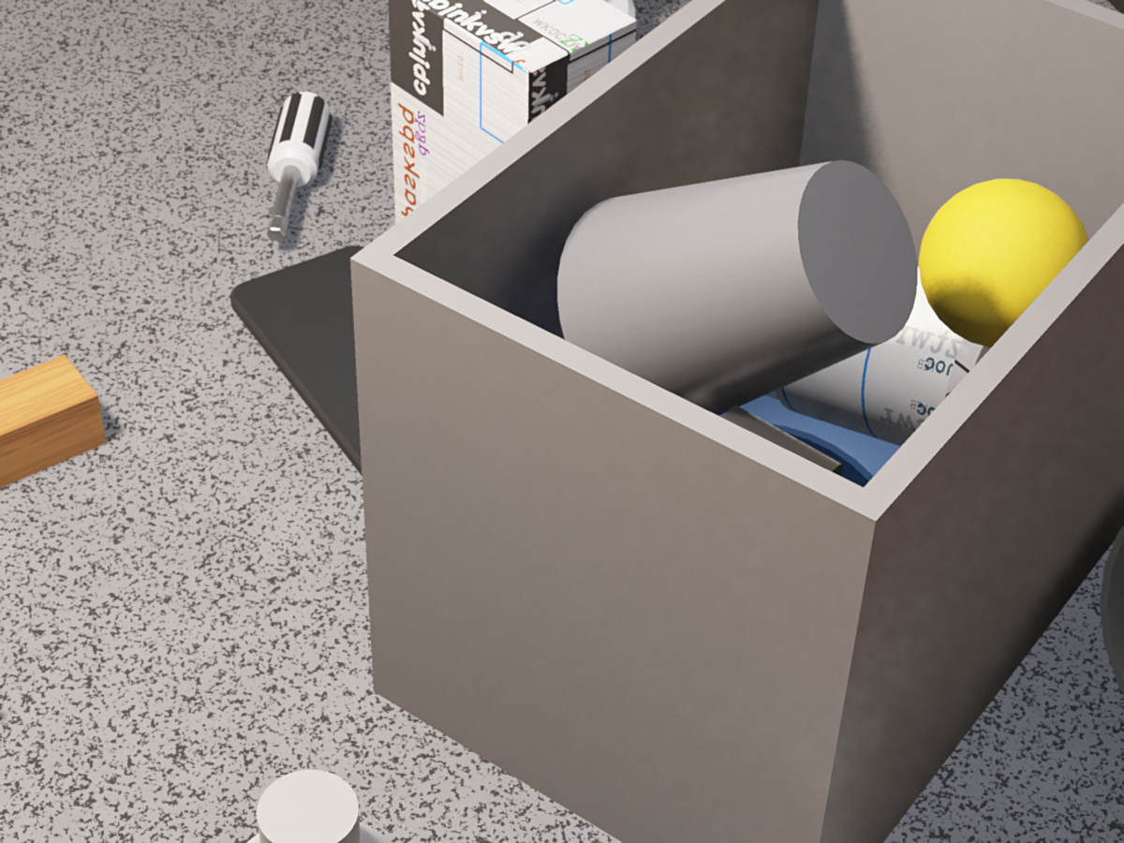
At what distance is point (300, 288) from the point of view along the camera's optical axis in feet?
3.393

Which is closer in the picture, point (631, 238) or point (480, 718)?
point (631, 238)

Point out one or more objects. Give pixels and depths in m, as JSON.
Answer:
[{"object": "ball", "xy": [995, 255], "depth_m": 0.796}]

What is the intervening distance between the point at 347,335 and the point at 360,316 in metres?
0.284

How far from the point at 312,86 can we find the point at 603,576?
0.529m

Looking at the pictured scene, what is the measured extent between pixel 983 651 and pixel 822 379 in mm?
136

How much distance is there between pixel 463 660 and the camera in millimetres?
808

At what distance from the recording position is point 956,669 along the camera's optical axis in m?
0.792

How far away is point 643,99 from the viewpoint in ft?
2.674

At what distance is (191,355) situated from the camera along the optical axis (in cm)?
100.9

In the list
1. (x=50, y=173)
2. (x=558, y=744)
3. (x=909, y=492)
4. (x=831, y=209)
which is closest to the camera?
(x=909, y=492)

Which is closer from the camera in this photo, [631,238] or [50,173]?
[631,238]

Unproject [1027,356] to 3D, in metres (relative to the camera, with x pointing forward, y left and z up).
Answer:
(0.690, -0.149, 0.021)

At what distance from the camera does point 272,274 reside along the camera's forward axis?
1.041 meters

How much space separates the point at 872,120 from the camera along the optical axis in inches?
36.50

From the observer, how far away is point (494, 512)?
2.437 feet

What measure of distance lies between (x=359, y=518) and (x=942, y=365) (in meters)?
0.260

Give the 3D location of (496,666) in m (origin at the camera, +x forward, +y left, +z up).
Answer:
(0.796, 0.024, -0.090)
